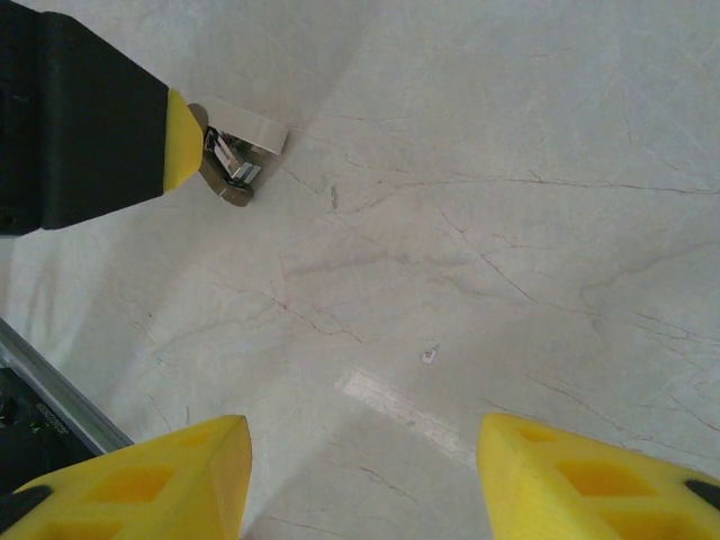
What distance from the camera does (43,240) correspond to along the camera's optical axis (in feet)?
1.27

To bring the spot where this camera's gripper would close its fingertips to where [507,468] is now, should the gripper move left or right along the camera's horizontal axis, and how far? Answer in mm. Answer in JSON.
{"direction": "right", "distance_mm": 25}

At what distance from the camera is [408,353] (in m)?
0.22

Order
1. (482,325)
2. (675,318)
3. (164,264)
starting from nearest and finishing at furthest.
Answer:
(675,318) → (482,325) → (164,264)

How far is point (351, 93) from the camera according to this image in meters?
0.23

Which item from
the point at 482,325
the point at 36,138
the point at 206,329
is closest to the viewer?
the point at 36,138

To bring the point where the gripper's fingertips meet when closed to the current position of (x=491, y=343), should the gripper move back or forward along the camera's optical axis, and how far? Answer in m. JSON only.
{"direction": "forward", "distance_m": 0.103}

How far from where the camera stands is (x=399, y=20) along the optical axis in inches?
8.57

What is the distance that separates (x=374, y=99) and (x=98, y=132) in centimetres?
13.6

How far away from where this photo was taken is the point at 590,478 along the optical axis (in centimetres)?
7.1

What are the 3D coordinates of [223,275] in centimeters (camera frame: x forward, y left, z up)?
(27.8, 8.3, -0.2)

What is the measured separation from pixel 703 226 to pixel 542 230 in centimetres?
5.4

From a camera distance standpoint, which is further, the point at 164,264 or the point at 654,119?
the point at 164,264

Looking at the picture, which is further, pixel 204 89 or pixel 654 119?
pixel 204 89

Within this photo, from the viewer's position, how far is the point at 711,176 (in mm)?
157

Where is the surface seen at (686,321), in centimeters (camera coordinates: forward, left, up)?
(16.1, -12.2, -1.8)

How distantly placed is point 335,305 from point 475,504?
0.12 metres

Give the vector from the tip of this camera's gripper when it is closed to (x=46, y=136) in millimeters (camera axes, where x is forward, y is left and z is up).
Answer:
(31, 89, 73)

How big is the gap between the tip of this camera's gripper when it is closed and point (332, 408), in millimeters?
150

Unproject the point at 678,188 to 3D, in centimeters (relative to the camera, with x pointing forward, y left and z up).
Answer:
(16.2, -12.0, 3.1)

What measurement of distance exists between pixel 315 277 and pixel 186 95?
0.16 metres

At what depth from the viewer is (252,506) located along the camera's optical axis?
0.27 metres

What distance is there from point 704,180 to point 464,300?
0.327ft

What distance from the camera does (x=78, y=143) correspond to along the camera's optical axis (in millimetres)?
126

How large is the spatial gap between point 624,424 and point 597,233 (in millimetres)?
75

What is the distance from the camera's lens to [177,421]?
0.984ft

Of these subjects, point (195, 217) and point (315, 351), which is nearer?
point (315, 351)
